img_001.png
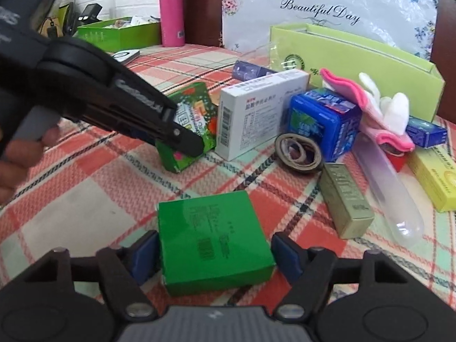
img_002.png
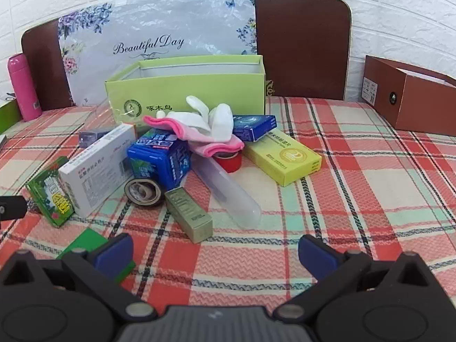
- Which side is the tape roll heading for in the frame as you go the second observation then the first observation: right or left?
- Right.
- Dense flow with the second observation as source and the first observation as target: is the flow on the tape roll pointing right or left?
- Right.
